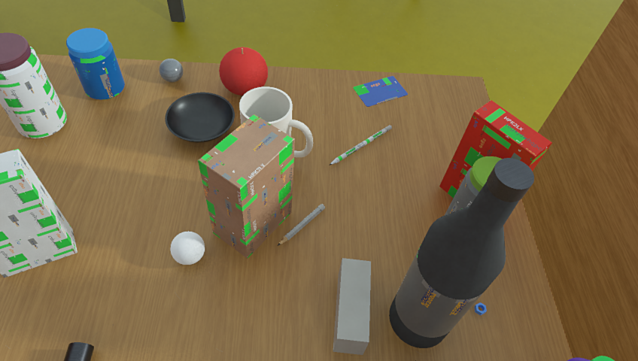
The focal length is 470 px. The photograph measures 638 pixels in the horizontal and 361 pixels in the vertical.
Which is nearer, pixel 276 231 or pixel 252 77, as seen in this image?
pixel 276 231

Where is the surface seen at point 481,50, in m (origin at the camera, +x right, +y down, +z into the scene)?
(0.694, -0.556, 2.019)

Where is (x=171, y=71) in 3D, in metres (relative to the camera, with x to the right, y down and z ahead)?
(-0.249, -0.183, 0.793)

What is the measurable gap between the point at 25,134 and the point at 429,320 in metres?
0.64

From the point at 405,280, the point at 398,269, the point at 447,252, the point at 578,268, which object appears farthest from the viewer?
the point at 578,268

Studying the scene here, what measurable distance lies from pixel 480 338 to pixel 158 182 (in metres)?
0.49

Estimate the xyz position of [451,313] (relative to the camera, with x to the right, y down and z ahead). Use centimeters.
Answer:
(13.5, 13.6, 48.3)

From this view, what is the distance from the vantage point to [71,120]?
75.3 centimetres

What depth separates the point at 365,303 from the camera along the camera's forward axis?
1.818ft

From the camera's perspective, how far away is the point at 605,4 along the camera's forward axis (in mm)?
2315

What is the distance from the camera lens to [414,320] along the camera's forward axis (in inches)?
20.68

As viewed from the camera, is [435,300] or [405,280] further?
[405,280]

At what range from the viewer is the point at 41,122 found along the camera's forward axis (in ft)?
2.30

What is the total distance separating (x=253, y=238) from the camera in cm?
61.1

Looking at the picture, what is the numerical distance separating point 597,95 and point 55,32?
6.318 ft

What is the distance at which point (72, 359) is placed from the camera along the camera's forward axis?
20.24 inches

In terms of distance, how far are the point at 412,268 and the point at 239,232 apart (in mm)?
219

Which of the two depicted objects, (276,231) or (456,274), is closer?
(456,274)

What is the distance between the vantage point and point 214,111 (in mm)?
780

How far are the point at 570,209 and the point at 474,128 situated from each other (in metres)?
0.42

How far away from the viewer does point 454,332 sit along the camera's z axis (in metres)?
0.59

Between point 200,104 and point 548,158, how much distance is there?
71.1 centimetres

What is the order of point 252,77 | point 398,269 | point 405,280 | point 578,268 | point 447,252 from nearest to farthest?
1. point 447,252
2. point 405,280
3. point 398,269
4. point 252,77
5. point 578,268
